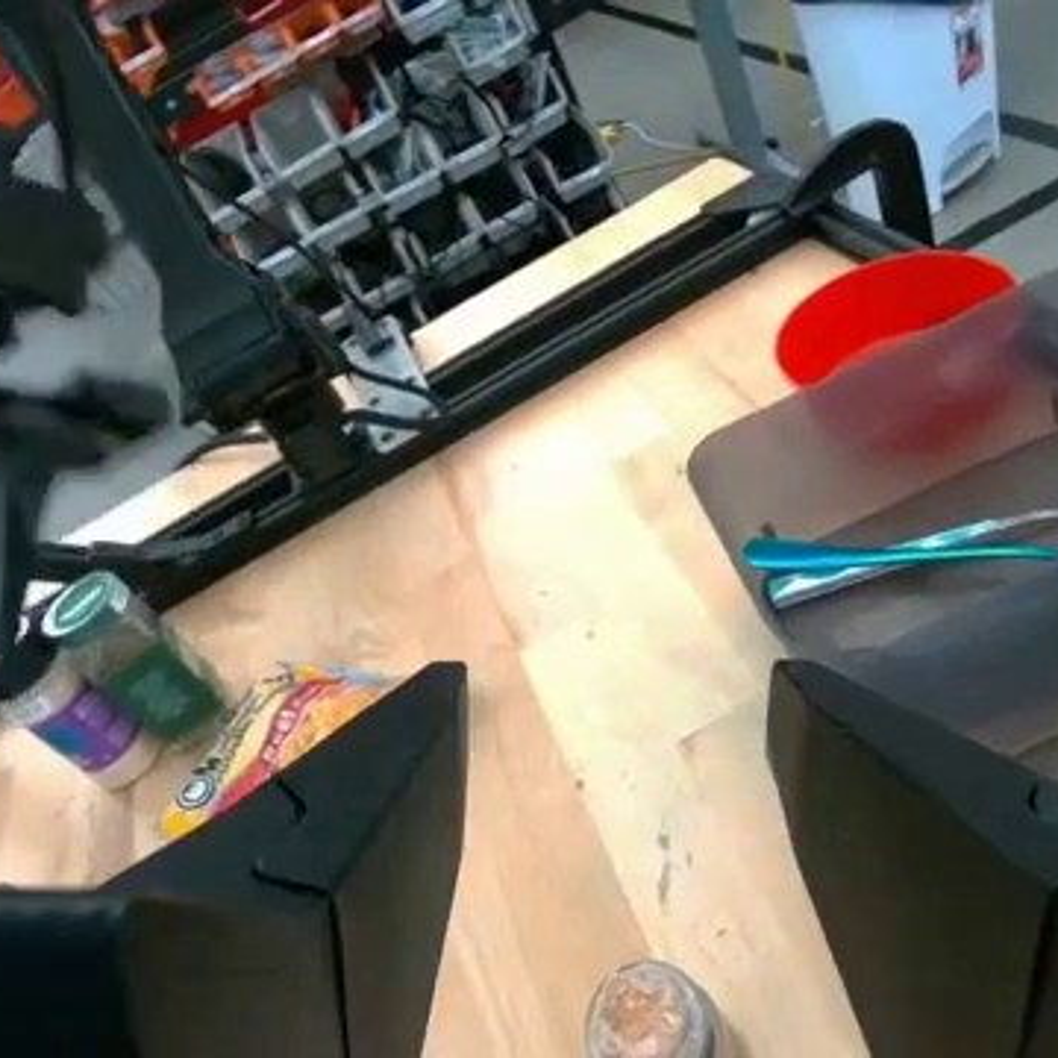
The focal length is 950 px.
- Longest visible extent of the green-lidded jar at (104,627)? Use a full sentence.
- The maximum extent of the green-lidded jar at (104,627) is roughly 106 millimetres.
